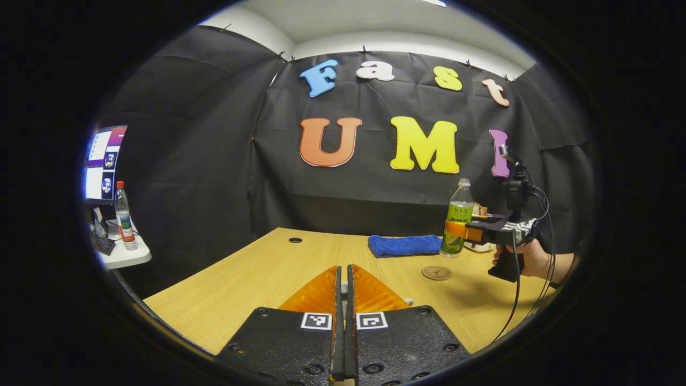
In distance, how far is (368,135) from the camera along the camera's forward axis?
749 mm

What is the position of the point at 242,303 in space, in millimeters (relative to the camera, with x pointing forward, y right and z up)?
(207, -180, -216)

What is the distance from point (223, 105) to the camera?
57.6cm

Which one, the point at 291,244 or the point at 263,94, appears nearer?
the point at 291,244

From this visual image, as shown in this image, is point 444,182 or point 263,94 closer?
point 444,182

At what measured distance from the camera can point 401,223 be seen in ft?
2.353

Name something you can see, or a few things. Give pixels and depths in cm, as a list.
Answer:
- blue cloth (404,245): 55.5 cm
- bottle (458,219): 29.0 cm
- coaster (436,273): 36.4 cm
- table (257,279): 30.8 cm

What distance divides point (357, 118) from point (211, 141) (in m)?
0.716

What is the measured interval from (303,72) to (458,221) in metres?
1.234

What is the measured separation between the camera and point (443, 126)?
0.670 m

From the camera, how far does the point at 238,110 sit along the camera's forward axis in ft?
2.187

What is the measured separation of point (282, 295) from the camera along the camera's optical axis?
26.9cm

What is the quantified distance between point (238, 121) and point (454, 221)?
996 mm

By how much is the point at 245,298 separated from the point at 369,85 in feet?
3.626

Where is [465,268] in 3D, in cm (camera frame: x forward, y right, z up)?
(36.8, 36.0, -24.0)

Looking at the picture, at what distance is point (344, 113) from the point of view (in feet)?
2.558

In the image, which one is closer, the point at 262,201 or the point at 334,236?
the point at 334,236

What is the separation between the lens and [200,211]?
54.9 centimetres
